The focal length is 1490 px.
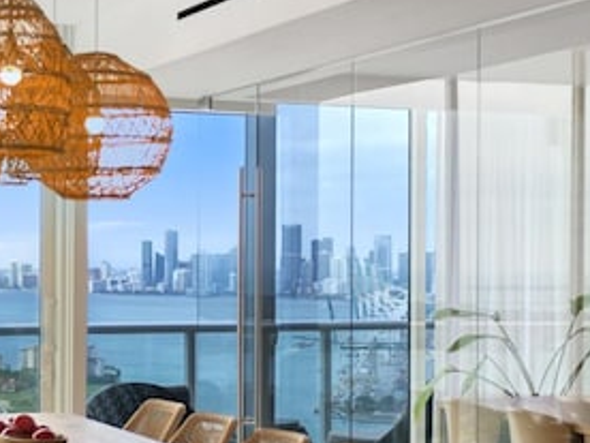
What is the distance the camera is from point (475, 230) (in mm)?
6279

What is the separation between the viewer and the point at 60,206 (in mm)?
9058

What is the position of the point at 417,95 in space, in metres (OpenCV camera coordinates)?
(0.55, -0.57, 6.75)

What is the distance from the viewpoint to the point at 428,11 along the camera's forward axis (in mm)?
5961

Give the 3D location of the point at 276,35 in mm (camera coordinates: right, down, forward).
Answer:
(-82, -831, 6683)

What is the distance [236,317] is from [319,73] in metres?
1.88

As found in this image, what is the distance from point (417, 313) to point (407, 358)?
10.0 inches

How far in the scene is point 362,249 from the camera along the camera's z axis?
738 cm

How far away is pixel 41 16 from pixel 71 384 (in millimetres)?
4185

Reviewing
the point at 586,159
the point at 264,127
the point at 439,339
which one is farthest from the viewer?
the point at 264,127

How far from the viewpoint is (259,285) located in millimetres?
8678

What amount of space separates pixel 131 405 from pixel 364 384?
4.75 ft

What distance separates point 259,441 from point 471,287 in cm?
127

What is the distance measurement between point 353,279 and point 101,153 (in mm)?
1947

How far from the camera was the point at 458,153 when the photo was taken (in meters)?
6.41

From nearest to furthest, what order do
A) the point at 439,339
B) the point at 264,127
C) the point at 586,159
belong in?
1. the point at 586,159
2. the point at 439,339
3. the point at 264,127

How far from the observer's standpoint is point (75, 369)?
897 centimetres

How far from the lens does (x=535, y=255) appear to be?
19.2 feet

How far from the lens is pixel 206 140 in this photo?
30.1 ft

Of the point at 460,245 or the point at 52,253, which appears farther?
the point at 52,253

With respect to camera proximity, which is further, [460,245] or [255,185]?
[255,185]

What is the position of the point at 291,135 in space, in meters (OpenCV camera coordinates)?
(-0.02, -0.47, 8.15)

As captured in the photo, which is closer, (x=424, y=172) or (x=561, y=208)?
(x=561, y=208)
